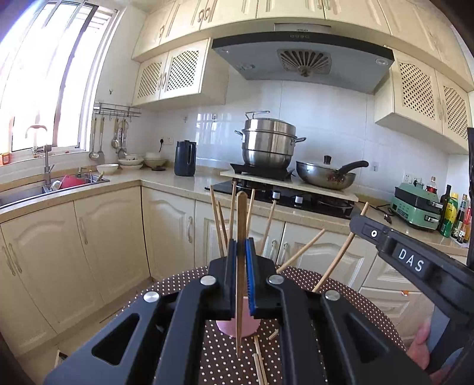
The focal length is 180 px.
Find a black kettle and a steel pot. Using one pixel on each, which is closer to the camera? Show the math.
Black kettle: pixel (185, 158), depth ≈ 109.1 cm
Steel pot: pixel (326, 177), depth ≈ 71.0 cm
Compare the depths: 71.0 < 109.1
Closer: steel pot
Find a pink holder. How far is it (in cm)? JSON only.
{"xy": [251, 324], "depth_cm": 24.2}
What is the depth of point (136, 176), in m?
1.014
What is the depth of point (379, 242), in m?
0.123
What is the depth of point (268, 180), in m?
0.799
